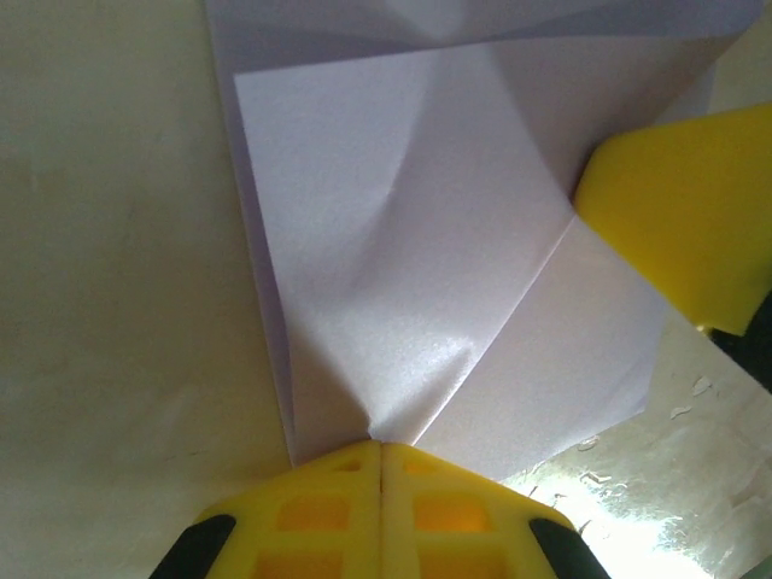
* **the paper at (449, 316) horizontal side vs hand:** right
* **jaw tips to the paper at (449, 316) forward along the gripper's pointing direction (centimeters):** 0.9
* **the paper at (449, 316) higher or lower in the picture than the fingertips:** higher
